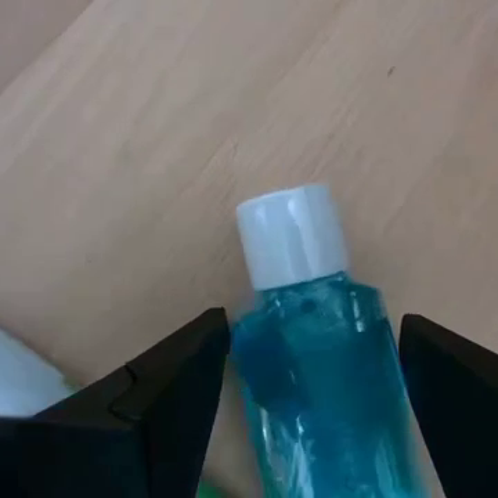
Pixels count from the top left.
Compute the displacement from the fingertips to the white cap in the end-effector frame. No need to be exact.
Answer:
left 1 centimeter, up 3 centimeters, back 1 centimeter
